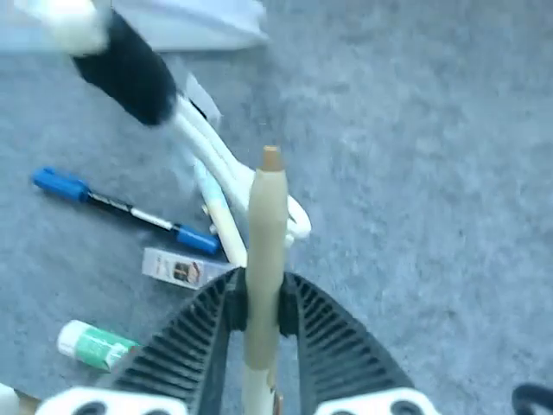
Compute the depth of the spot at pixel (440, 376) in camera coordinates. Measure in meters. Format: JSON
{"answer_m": 0.204}
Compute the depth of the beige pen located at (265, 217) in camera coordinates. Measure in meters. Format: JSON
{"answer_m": 0.110}
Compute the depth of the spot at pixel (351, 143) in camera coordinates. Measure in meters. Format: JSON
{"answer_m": 0.241}
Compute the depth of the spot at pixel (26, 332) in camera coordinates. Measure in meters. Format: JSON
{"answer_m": 0.249}
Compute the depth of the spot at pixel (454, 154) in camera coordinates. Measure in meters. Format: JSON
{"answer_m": 0.229}
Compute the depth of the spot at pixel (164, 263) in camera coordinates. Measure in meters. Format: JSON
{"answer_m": 0.233}
